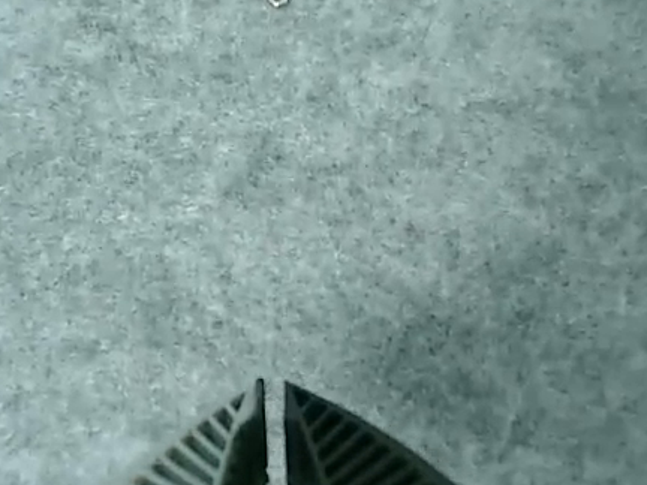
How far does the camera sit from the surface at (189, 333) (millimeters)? 169
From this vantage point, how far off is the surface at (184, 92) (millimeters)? 177
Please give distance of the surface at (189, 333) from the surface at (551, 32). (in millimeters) 119
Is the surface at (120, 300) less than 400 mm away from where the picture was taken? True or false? True.
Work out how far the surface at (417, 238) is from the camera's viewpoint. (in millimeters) 169
